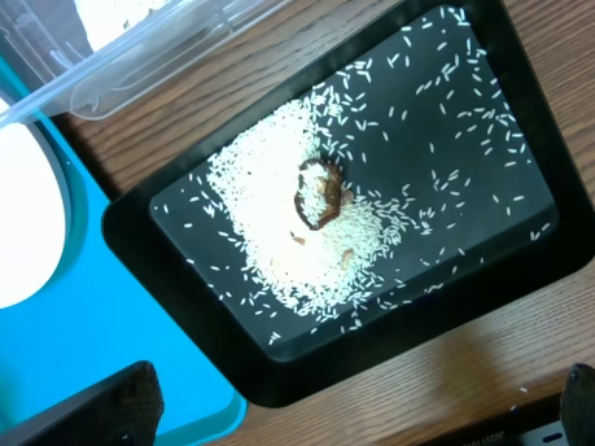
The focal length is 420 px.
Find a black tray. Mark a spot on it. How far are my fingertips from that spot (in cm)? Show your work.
Where the fingertips would meet: pixel (358, 386), depth ~ 9.5 cm
Black tray: pixel (508, 265), depth ~ 29.6 cm
Ahead = object depth - fingertip depth = 29.6 - 9.5 = 20.1 cm
Right of the fingertips ~ 10.5 cm
Down from the fingertips ~ -1.1 cm
Total distance = sqrt(ahead**2 + right**2 + down**2) = sqrt(20.1**2 + 10.5**2 + (-1.1)**2) = 22.7 cm
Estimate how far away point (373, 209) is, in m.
0.290
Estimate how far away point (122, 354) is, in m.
0.351
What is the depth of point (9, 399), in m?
0.376
